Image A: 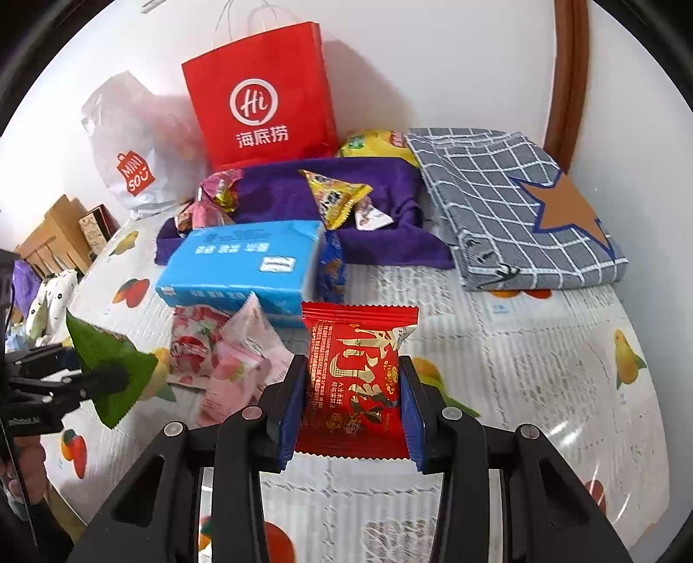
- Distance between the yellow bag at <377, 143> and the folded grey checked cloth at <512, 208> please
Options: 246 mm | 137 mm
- 246 mm
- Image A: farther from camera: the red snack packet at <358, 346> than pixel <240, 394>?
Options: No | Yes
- No
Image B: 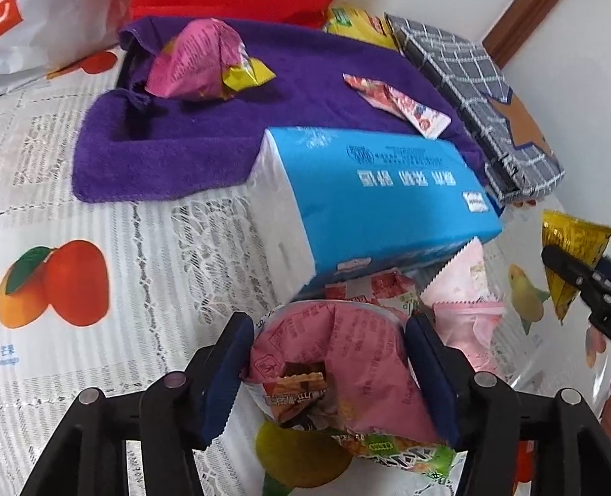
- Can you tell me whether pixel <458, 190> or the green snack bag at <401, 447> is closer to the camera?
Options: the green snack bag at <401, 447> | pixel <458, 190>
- the green snack bag at <401, 447>
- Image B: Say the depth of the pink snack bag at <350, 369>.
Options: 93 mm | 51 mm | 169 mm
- 93 mm
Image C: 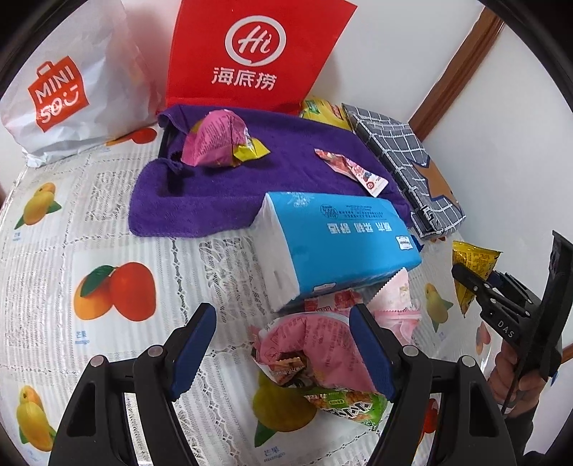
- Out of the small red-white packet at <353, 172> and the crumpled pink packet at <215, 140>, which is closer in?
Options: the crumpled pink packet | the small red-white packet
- the crumpled pink packet
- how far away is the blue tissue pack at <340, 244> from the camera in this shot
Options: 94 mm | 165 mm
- 165 mm
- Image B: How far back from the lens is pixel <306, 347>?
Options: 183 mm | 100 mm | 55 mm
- 100 mm
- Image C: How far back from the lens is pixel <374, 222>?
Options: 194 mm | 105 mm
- 194 mm
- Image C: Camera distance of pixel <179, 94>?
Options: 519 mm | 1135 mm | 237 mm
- 237 mm
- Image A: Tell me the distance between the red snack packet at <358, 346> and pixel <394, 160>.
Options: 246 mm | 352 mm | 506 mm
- 352 mm
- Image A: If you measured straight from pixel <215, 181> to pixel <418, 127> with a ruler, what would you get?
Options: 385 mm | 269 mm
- 385 mm
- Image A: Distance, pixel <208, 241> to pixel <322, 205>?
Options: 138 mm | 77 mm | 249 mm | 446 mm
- 138 mm
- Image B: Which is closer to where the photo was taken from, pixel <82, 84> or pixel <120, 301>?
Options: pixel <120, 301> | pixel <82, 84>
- pixel <120, 301>
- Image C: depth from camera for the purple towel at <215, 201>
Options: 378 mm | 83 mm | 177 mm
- 177 mm
